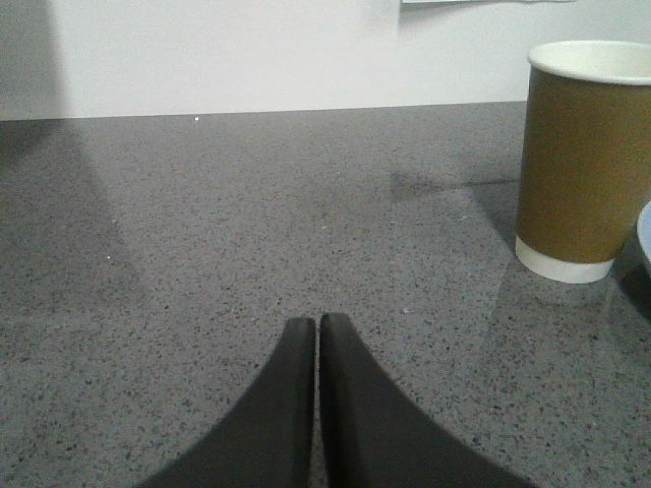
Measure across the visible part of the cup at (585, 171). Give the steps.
Physical size: about 14.1 cm
Edges: (577, 283), (596, 40)
Size in pixels = sqrt((596 - 577)^2 + (283 - 40)^2) = 244 px
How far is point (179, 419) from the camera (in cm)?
22.8
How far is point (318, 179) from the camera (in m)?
0.430
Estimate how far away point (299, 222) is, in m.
0.368
